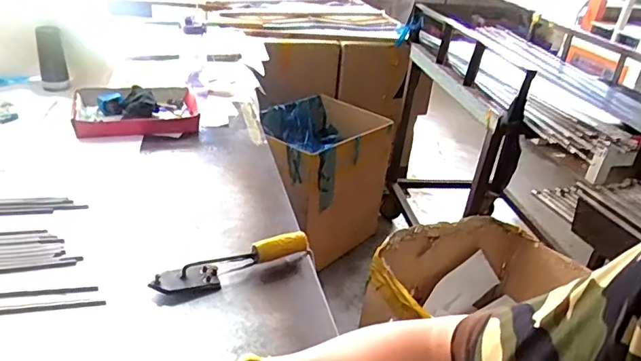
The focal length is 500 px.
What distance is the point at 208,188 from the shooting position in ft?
3.637

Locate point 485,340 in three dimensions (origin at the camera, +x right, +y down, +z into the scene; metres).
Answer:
(0.116, 0.112, 0.352)

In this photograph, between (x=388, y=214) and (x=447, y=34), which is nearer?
(x=447, y=34)

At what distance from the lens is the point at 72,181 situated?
3.499 feet

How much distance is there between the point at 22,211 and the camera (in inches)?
37.14

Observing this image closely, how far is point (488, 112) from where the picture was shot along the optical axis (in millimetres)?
1530

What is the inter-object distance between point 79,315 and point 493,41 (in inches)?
81.02

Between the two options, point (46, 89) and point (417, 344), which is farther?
point (46, 89)

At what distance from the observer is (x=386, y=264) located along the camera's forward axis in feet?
4.366

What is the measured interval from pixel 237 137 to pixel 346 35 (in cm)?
148.2

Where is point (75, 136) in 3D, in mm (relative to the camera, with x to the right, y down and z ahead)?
(-607, -110, 1239)

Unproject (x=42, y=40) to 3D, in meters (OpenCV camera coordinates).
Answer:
(-0.825, -0.416, 1.484)

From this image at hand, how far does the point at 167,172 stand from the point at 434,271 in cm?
83.8

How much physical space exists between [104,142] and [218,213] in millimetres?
420

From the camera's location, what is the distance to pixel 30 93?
143.9 centimetres

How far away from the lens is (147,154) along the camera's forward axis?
1.225 m

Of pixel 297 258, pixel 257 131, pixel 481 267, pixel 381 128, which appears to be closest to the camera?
pixel 297 258

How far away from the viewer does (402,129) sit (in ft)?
8.917

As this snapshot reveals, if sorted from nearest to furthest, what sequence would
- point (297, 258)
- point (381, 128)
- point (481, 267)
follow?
1. point (297, 258)
2. point (481, 267)
3. point (381, 128)

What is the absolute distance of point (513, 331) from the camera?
1.092 feet

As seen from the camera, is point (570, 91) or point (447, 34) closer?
point (570, 91)

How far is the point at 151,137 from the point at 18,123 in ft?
1.163

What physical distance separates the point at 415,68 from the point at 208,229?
1589mm
